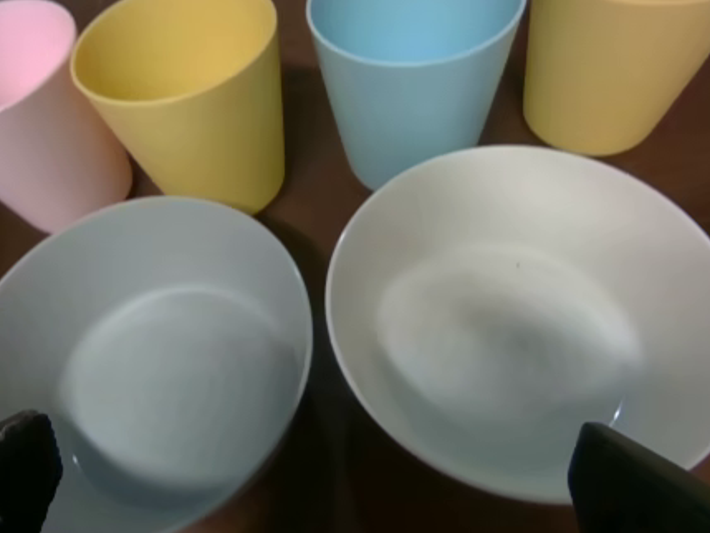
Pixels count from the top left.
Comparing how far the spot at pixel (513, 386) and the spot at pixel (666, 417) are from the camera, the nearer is the spot at pixel (666, 417).
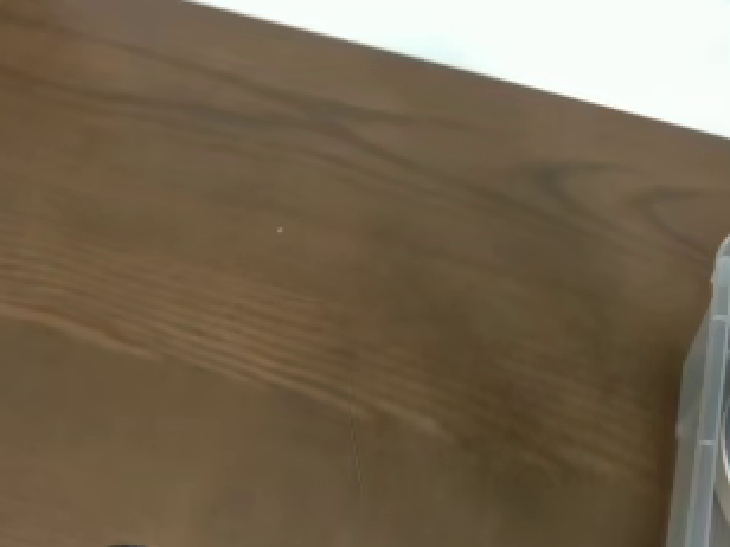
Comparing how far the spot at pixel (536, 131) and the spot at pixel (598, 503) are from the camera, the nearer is the spot at pixel (598, 503).
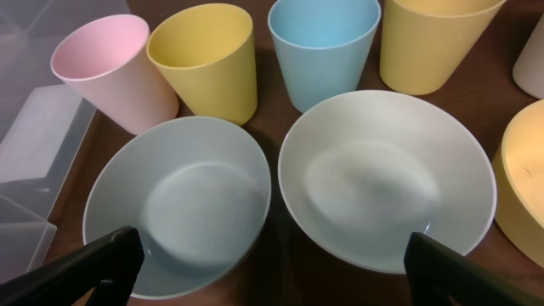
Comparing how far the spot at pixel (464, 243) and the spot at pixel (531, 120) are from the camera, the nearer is the spot at pixel (464, 243).
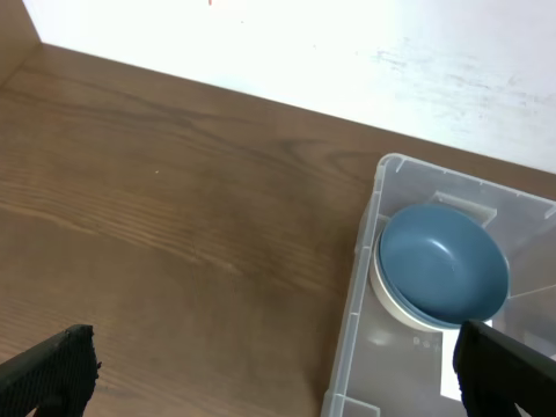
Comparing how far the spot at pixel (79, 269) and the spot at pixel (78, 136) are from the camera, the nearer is the spot at pixel (79, 269).
